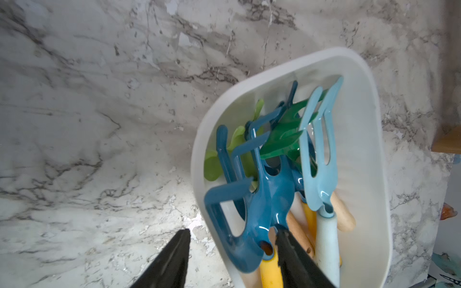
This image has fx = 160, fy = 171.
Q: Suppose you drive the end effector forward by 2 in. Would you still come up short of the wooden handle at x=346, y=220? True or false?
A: True
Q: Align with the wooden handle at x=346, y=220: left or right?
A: Right
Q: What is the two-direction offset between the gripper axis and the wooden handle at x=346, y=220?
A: Right by 5.1 in, down by 2.6 in
